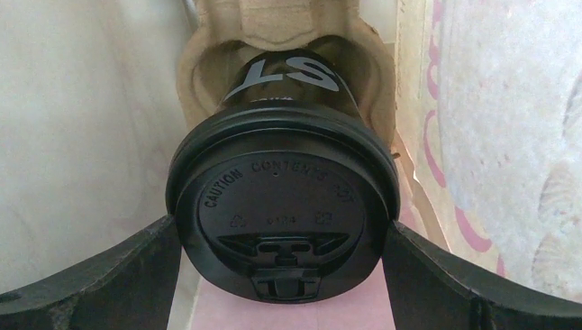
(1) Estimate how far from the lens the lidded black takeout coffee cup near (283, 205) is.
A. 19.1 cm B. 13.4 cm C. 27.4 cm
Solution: B. 13.4 cm
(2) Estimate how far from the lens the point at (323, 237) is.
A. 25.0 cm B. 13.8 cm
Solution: B. 13.8 cm
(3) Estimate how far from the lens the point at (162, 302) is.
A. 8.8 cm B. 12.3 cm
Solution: B. 12.3 cm
